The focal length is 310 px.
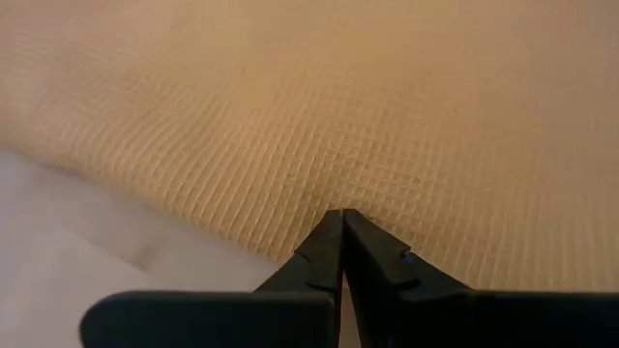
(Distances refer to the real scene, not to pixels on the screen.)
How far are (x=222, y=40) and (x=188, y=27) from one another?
0.018m

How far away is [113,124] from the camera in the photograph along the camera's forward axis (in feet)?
0.401

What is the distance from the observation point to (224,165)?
0.371 feet

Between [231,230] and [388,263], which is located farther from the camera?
[231,230]

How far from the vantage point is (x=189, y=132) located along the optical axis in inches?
4.70

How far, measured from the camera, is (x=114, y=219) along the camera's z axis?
117mm

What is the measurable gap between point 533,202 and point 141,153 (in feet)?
0.452

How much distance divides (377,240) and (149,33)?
131mm

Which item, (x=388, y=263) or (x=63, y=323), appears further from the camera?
(x=63, y=323)

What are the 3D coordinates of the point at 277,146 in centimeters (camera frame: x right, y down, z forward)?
(-1.3, -1.1, 11.4)

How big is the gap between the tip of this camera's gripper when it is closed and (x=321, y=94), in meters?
0.052

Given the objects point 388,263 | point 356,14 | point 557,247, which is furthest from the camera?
point 356,14

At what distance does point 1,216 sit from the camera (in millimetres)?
122

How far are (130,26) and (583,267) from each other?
0.635 feet

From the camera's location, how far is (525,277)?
0.312ft

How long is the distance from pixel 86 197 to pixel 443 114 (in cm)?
13.9

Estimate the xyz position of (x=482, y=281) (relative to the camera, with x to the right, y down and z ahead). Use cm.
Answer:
(5.3, 3.2, 9.6)

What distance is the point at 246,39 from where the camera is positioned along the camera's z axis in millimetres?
132

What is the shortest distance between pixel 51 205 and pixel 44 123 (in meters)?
0.033

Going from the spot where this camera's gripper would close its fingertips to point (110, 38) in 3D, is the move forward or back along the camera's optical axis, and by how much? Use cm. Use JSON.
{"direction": "forward", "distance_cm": 2.7}

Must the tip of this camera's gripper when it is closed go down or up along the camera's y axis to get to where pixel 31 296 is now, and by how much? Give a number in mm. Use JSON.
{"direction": "down", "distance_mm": 24}

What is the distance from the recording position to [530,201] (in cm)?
10.1

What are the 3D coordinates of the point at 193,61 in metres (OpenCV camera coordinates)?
(-0.050, -0.049, 0.131)

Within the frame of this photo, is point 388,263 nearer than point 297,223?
Yes

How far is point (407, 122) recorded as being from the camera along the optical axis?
0.371 feet

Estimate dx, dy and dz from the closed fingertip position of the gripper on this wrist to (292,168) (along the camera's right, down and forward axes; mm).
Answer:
(-17, -22, 1)

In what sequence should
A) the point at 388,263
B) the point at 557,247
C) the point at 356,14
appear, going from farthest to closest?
the point at 356,14 → the point at 557,247 → the point at 388,263
